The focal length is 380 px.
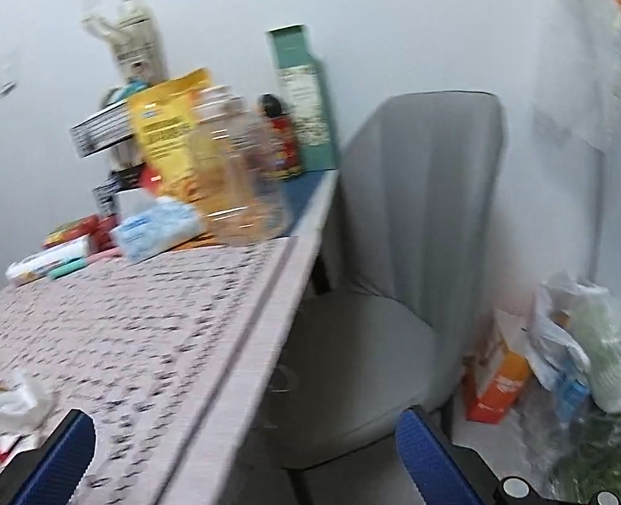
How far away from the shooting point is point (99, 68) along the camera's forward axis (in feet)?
3.041

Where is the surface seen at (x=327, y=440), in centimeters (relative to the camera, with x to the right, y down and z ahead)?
(3.5, 29.4, 55.5)

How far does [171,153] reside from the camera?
2.272 feet

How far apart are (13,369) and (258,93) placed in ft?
2.672

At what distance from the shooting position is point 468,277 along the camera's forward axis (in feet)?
1.760

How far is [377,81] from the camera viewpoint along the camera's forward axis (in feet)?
2.759

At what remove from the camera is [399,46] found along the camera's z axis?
794mm

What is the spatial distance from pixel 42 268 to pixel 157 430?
54.4 cm

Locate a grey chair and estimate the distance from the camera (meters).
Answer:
(380,259), 0.875 meters

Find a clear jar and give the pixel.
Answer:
[238, 172]

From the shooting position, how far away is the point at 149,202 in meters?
0.581

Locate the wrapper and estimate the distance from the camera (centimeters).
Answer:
(9, 399), 22.6 centimeters

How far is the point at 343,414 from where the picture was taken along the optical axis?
0.595 m

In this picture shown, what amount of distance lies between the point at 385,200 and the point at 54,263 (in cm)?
69.4

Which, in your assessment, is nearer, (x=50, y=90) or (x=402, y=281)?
(x=402, y=281)

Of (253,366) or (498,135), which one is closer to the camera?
(253,366)

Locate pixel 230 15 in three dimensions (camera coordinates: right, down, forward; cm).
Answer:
(-17.2, -60.9, 81.8)

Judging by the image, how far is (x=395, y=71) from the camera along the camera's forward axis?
32.39 inches

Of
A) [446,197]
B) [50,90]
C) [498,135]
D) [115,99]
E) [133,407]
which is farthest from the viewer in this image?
[50,90]

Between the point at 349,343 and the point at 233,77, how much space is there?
0.701 meters
